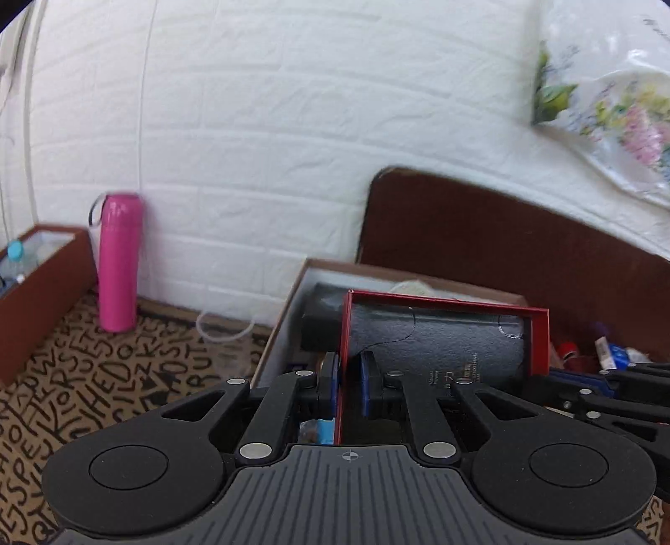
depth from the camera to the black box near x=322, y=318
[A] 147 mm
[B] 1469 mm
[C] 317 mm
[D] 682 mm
C
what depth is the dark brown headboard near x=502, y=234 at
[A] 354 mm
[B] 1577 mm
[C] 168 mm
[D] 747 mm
A
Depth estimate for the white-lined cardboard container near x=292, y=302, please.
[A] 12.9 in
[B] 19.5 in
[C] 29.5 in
A
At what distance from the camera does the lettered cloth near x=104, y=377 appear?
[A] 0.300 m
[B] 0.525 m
A
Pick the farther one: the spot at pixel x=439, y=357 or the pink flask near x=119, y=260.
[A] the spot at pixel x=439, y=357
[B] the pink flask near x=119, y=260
B
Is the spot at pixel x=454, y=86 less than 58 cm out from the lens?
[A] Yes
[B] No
A
